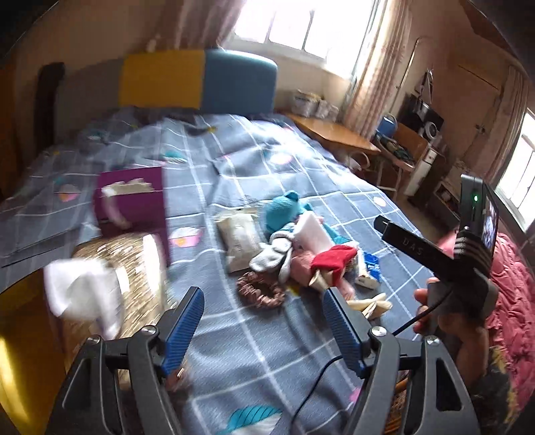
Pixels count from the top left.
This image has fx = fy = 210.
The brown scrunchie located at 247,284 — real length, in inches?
Approx. 2.9 in
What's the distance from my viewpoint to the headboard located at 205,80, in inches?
Approx. 27.7 in
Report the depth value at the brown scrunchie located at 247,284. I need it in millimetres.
Approx. 299 mm
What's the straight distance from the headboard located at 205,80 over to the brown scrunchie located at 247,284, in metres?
Approx. 0.889 m
